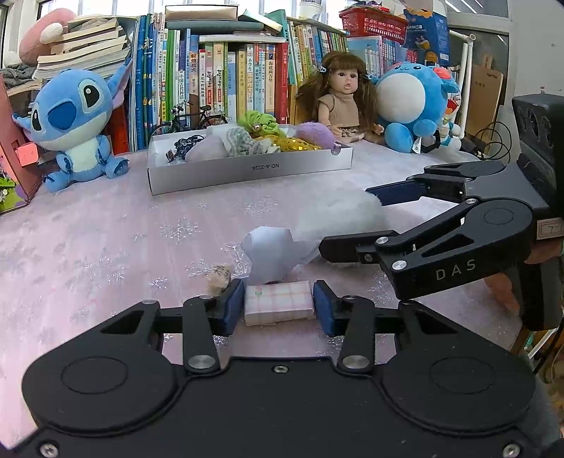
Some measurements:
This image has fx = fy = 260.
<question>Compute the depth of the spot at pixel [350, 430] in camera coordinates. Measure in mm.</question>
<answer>38 mm</answer>
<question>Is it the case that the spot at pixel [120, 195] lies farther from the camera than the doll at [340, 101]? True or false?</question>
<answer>false</answer>
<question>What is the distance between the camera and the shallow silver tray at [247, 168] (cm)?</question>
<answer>33.0 cm</answer>
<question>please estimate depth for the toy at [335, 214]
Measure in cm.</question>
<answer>19.6 cm</answer>
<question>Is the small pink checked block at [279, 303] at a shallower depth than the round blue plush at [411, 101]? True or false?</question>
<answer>true</answer>
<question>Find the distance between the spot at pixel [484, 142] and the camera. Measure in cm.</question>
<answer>68.1 cm</answer>
